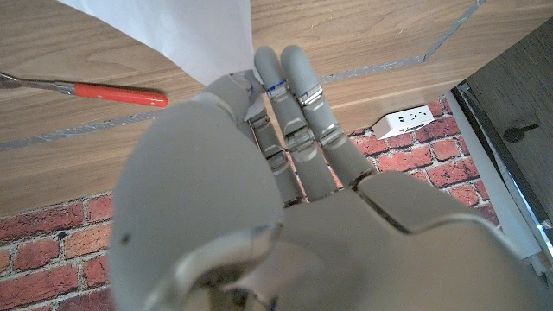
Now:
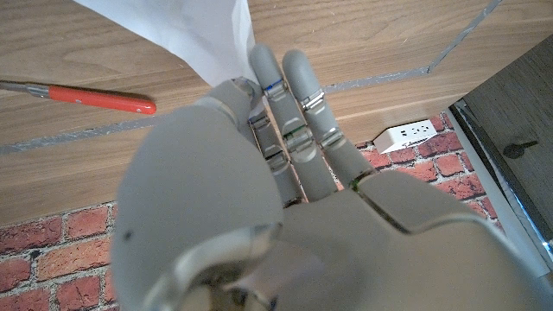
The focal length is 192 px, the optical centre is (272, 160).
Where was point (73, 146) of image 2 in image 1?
[91, 136]
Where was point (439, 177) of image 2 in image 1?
[434, 161]
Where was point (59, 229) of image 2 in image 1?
[81, 213]
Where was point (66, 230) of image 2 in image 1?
[88, 214]
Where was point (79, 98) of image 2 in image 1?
[101, 94]
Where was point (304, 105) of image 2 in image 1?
[303, 102]
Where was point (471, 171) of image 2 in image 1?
[467, 155]
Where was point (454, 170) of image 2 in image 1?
[449, 155]
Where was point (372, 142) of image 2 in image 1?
[371, 129]
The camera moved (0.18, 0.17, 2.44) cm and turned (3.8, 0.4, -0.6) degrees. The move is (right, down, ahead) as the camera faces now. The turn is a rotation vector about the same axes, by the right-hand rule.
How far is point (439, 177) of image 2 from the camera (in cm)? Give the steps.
Match in image 1: (434, 161)
Lens distortion: small
Without the rotation = (434, 161) rotated by (-3.8, -0.4, 0.6) degrees = (432, 175)
Parallax in x = 432 − 439 = -7 px, too small to triangulate
Depth by eye ≈ 60.7 cm
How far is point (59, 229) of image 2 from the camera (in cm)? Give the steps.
Match in image 1: (81, 213)
Lens distortion: small, but non-square pixels can throw off triangulation
Depth by eye ≈ 44.9 cm
